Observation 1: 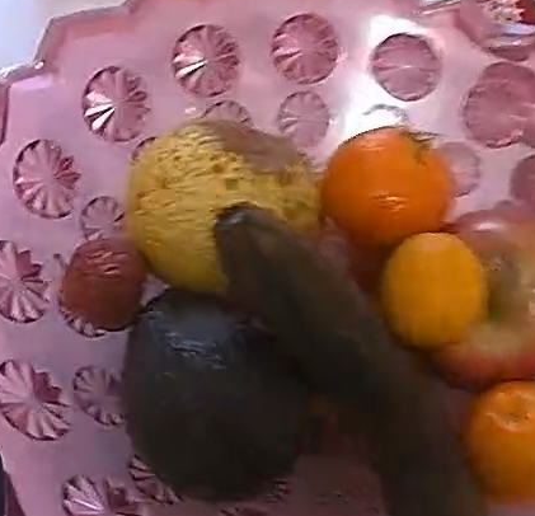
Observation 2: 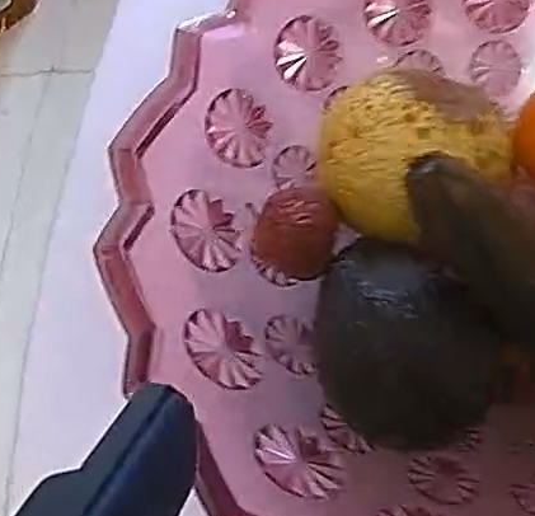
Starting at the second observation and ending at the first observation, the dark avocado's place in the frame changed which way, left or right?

left

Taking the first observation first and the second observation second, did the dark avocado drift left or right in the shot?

right

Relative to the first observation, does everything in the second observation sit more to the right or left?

right

